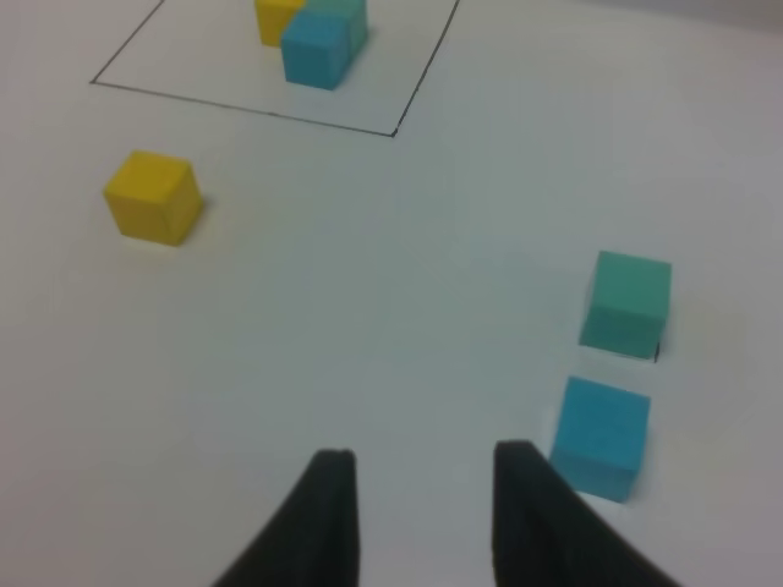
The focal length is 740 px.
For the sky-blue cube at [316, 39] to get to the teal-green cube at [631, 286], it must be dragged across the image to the right.
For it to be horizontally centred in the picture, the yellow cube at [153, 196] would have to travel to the right.
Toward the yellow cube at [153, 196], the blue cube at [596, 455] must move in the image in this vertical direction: up.
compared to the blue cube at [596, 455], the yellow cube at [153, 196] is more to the left in this shot.
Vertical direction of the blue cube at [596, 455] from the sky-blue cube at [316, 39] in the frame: down
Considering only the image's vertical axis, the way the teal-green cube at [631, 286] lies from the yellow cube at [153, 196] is down.
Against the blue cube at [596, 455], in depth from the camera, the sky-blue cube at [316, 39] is farther.
